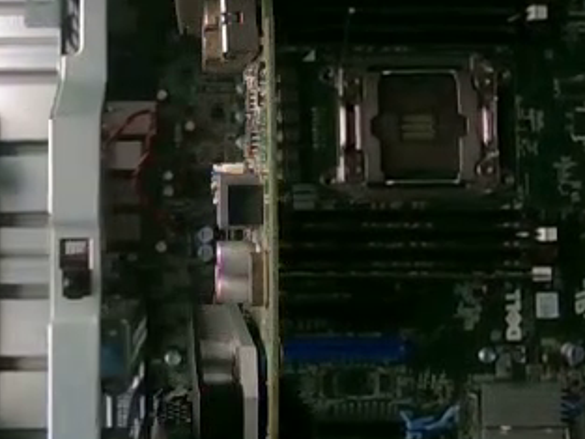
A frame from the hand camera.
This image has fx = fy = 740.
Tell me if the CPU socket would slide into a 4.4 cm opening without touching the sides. No
